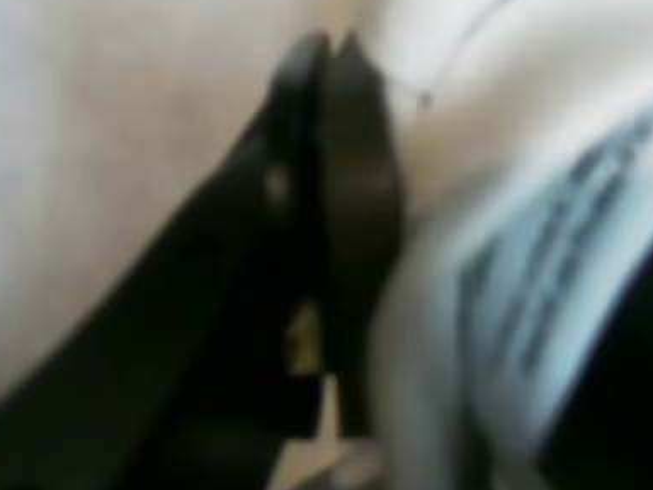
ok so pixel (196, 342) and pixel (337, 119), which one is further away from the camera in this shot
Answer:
Pixel (337, 119).
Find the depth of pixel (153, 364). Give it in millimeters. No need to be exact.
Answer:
72 mm.
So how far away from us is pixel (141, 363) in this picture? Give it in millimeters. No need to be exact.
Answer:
72 mm.
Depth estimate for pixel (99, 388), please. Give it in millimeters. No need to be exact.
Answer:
70 mm.
